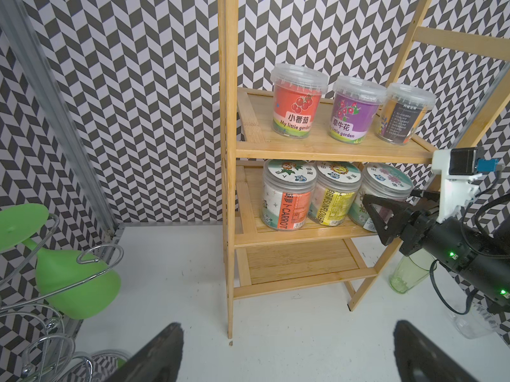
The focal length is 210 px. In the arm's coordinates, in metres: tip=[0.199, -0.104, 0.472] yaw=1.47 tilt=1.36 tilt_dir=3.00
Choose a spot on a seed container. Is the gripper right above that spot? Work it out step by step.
Seed container: at (384, 180)
Going straight down, the gripper lands: below the image
Offset right in the image ≈ 0.188 m
Offset up in the image ≈ 0.256 m
Image right, in the arm's axes = (cos(yaw), sin(yaw)) = (cos(1.47), sin(1.47)) = (0.101, 0.995)
Image up, in the arm's axes = (-sin(yaw), cos(yaw)) = (-0.995, 0.101)
Move = offset right · image right + offset up · image up = 0.188 · (0.101, 0.995) + 0.256 · (-0.995, 0.101) = (-0.236, 0.213) m
New position = tip + move = (0.199, -0.104) + (-0.236, 0.213) = (-0.037, 0.109) m
Length of the move = √((-0.236)² + 0.213²) = 0.318 m
Lined up (within 0.02 m)? 0.318 ≥ 0.02, so no
